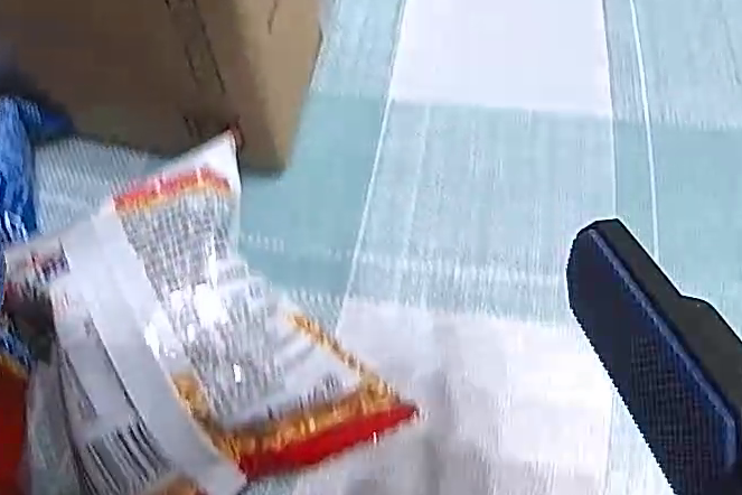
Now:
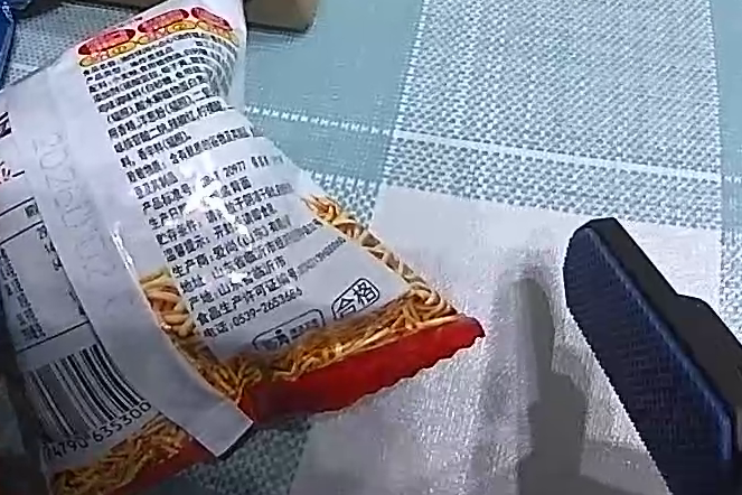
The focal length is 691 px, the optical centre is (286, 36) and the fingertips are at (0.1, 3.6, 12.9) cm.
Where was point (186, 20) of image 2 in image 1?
[197, 183]
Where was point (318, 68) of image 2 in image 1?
[293, 206]
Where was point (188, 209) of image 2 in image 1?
[203, 326]
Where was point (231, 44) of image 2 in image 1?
[230, 200]
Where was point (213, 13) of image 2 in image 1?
[216, 175]
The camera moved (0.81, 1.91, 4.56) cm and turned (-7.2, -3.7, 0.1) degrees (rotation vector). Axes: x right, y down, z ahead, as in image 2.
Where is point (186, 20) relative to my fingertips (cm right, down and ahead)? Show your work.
Match in image 1: (197, 183)
Lens distortion: small
With the camera's turn undone = (197, 183) rotated by (7.2, 3.7, -0.1) degrees = (243, 94)
Parallax in y = 94 - 20 = 74 px
Pixels from centre = 94 - 36 = 58 px
Depth = (focal length * move down - pixels from centre * move ahead) / parallax = (691 * 1.91 - 58 * 4.56) / 74 = (1319.81 - 264.48) / 74 = 1055.33 / 74 = 14.3 cm
Right of the camera = (x - centre x) * depth / focal length = (186 - 286) * 14.3 / 691 = -2.1 cm
Down from the camera = (y - centre y) * depth / focal length = (20 - 36) * 14.3 / 691 = -0.3 cm
From the fingertips = (right, down, depth) - fingertips = (-2.1, -0.3, 14.3) - (0.1, 3.6, 12.9) = (-2.2, -3.9, 1.4) cm
Between the fingers? no
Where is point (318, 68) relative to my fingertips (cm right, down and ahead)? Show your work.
Match in image 1: (293, 206)
Lens distortion: too large to triangulate
Estimated depth ~ 18.7 cm
Right of the camera = (x - centre x) * depth / focal length = (318 - 286) * 18.7 / 691 = 0.9 cm
Down from the camera = (y - centre y) * depth / focal length = (68 - 36) * 18.7 / 691 = 0.9 cm
From the fingertips = (right, down, depth) - fingertips = (0.9, 0.9, 18.7) - (0.1, 3.6, 12.9) = (0.8, -2.7, 5.8) cm
Between the fingers? no
